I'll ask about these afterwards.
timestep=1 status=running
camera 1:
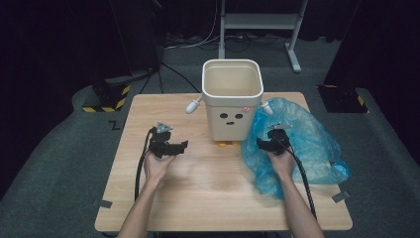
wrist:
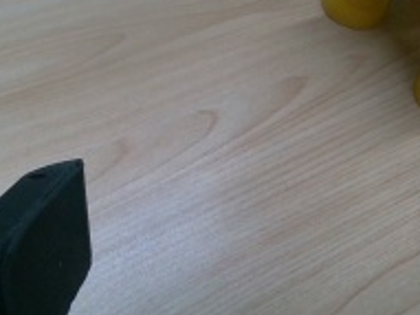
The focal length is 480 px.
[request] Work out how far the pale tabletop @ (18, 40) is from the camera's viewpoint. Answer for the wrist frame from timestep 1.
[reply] About 23.3 cm
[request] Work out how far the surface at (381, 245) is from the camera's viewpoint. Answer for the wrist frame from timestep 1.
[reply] About 18.6 cm
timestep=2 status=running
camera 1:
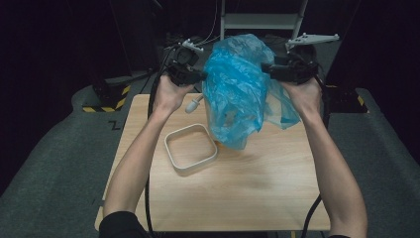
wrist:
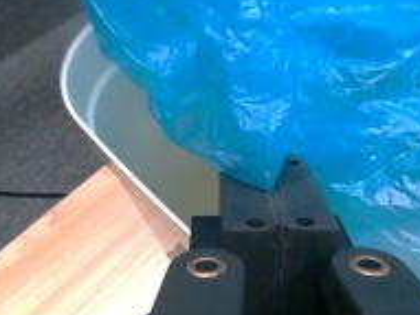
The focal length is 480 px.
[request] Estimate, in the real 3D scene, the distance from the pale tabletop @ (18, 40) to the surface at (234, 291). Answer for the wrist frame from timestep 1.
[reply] About 15.9 cm
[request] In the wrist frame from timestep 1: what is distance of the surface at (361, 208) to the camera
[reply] About 19.5 cm
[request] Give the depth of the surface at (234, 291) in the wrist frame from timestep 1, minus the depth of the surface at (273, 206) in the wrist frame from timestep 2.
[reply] 8.2 cm
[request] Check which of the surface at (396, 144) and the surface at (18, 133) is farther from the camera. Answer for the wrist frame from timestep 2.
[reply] The surface at (18, 133)
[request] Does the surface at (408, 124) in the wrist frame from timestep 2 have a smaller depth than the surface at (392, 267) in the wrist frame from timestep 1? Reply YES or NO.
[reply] YES
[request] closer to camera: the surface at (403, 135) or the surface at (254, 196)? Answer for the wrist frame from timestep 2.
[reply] The surface at (254, 196)
